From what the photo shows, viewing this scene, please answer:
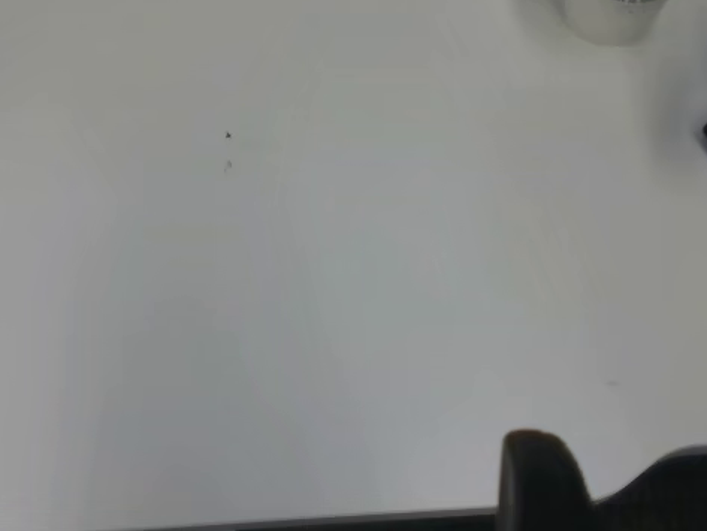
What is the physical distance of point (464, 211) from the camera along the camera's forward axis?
0.524 meters

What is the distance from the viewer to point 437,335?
49.0 centimetres

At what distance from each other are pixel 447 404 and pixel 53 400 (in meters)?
0.204

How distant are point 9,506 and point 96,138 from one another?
217 mm

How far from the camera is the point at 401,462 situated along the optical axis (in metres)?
0.459

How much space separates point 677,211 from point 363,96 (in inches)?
7.66

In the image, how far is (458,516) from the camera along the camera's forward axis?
475 mm

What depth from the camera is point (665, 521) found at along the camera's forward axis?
1.177m

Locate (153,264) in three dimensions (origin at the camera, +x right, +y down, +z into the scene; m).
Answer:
(-0.111, -0.001, 0.508)

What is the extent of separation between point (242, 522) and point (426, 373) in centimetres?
12.1

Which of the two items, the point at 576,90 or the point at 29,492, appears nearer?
the point at 29,492

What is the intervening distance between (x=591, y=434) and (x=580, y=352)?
0.045m

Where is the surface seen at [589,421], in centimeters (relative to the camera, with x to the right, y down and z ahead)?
(12.1, 8.0, 46.9)

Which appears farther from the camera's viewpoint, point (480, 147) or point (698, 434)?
point (480, 147)

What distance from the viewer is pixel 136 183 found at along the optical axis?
0.531 metres

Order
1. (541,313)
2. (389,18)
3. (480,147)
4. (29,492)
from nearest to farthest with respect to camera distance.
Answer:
(29,492) → (541,313) → (480,147) → (389,18)

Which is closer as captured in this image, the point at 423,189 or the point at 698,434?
the point at 698,434

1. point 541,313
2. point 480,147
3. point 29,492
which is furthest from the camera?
point 480,147

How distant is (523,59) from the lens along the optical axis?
0.573 metres

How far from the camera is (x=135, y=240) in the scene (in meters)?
0.515

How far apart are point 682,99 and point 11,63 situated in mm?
409

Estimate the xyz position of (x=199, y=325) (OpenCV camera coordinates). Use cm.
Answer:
(-8.3, 3.2, 49.2)

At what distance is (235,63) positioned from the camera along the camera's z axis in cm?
57.0
